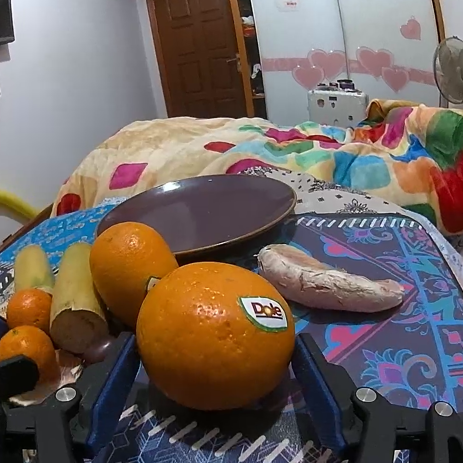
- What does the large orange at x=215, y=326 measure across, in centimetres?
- 5.9 centimeters.
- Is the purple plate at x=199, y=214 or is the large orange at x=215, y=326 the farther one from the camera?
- The purple plate.
